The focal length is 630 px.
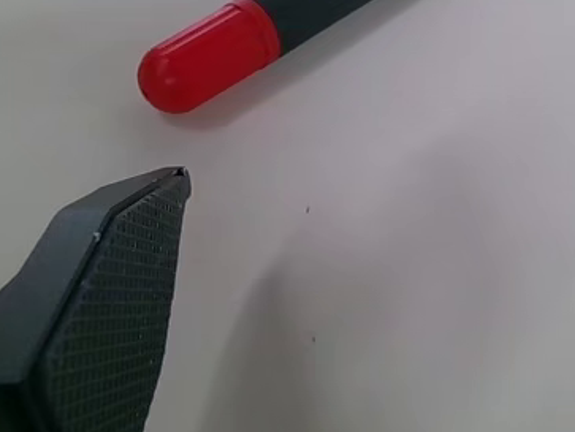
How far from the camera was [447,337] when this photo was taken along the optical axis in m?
0.117

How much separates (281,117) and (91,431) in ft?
0.303

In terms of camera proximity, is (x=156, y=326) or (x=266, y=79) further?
(x=266, y=79)

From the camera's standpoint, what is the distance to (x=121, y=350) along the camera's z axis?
7.6cm

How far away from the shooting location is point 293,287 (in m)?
0.121

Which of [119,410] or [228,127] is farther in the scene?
[228,127]

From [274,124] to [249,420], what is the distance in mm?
67

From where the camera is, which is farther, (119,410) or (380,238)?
(380,238)

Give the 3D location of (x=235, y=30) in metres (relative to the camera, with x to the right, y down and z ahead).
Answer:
(-0.012, -0.042, 0.142)

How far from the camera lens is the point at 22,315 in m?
0.064

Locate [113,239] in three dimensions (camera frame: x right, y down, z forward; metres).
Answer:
(-0.020, 0.003, 0.074)

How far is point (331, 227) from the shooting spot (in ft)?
0.423

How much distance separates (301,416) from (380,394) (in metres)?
0.014

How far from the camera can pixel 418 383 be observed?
4.44 inches

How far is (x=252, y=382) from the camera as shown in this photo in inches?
4.36

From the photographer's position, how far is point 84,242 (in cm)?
7.2

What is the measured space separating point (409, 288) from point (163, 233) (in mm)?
52

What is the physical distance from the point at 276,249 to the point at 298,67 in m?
0.055

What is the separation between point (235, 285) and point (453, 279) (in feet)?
0.138

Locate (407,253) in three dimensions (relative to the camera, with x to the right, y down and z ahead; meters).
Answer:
(0.024, 0.008, 0.126)

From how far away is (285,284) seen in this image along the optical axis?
12.1 cm
